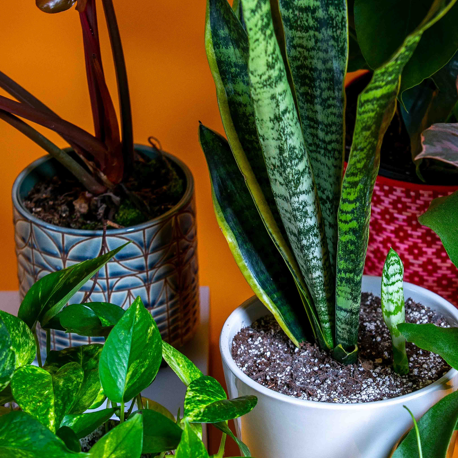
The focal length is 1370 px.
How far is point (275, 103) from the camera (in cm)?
91.5
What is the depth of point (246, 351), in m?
1.054
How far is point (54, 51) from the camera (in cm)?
145.0
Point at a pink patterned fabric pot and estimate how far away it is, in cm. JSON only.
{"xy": [427, 244], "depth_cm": 120.9}
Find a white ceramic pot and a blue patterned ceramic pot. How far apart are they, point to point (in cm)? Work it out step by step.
White ceramic pot: pixel (335, 427), depth ≈ 96.3 cm
Blue patterned ceramic pot: pixel (128, 269), depth ≈ 115.9 cm
Gap in the image plane ≈ 20.1 cm
Depth gap = 115.9 - 96.3 = 19.6 cm
Straight-line distance = √(gap in the image plane² + depth gap²) = √(20.1² + 19.6²) = 28.1 cm
